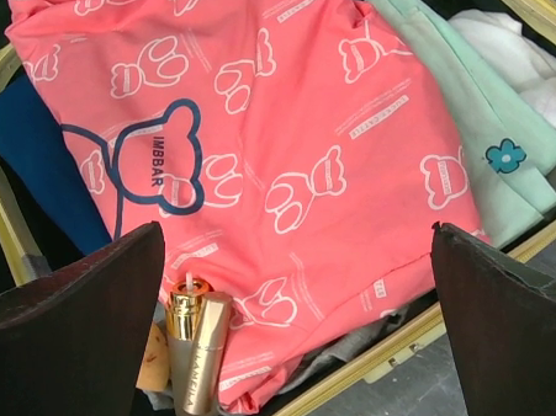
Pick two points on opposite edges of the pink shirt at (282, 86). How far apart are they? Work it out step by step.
Actual size ≈ 24.4 cm
Endpoints: (96, 206), (384, 21)
Size in the image = √((384 − 96)² + (206 − 21)²) = 342 px
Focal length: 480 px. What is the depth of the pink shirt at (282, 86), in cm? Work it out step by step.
Distance = focal length × actual size ÷ size in the image = 480 × 24.4 ÷ 342 = 34.2 cm
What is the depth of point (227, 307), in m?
0.312
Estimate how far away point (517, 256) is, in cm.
26.6
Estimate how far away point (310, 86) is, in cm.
32.5
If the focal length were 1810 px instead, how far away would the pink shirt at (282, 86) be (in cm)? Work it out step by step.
Distance = focal length × actual size ÷ size in the image = 1810 × 24.4 ÷ 342 = 129.1 cm
